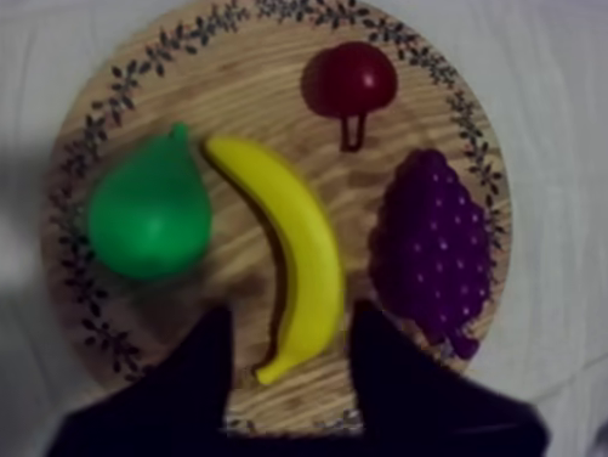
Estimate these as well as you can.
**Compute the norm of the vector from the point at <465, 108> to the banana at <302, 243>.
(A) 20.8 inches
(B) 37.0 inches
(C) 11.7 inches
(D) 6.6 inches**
(D) 6.6 inches

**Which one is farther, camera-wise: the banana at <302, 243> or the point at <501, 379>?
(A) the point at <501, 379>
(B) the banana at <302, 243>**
(A) the point at <501, 379>

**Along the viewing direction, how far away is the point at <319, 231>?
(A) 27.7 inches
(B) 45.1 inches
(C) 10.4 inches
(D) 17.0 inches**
(C) 10.4 inches

